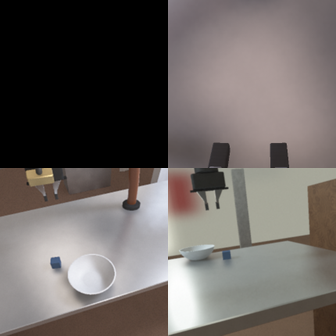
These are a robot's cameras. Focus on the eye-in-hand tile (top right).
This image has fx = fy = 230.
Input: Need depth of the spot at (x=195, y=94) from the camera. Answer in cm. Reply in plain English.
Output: Looking through the camera, the spot at (x=195, y=94) is about 35.4 centimetres away.
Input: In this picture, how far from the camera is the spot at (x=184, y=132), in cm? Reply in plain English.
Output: The spot at (x=184, y=132) sits 40.0 centimetres from the camera.
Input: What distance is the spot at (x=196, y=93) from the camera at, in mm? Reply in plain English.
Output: Looking through the camera, the spot at (x=196, y=93) is about 353 millimetres away.
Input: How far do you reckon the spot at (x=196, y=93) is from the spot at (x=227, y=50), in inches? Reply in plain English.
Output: From the spot at (x=196, y=93) to the spot at (x=227, y=50) it is 3.5 inches.
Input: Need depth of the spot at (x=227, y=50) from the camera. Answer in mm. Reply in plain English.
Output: The spot at (x=227, y=50) is at a depth of 313 millimetres.
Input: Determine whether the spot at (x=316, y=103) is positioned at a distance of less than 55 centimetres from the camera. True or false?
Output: true
